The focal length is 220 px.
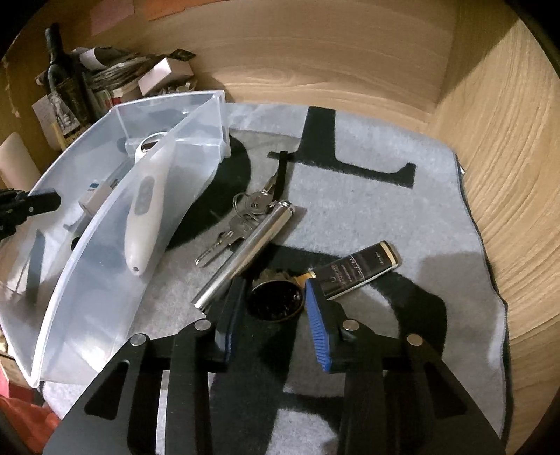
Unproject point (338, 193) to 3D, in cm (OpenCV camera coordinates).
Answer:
(5.8, -3.6, 19.1)

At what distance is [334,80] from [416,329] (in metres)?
0.351

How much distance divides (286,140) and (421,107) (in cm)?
25.8

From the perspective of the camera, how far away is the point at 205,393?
0.159 feet

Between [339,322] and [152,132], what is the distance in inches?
10.79

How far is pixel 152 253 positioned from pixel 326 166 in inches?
7.16

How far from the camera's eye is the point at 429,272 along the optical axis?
0.460 feet

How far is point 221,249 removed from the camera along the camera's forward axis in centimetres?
15.7

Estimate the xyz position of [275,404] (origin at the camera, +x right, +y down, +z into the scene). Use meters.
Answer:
(0.000, 0.099, 0.095)

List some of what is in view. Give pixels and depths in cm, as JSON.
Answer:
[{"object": "dark round tin", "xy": [275, 301], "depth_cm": 12.5}]

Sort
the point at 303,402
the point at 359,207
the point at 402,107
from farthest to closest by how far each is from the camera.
the point at 402,107, the point at 359,207, the point at 303,402

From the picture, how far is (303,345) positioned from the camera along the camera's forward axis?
117mm

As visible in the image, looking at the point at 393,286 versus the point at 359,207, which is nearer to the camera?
the point at 393,286

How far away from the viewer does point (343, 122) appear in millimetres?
262

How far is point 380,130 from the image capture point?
24.5 cm

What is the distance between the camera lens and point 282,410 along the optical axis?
3.63 inches

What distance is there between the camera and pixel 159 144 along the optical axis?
0.116 metres
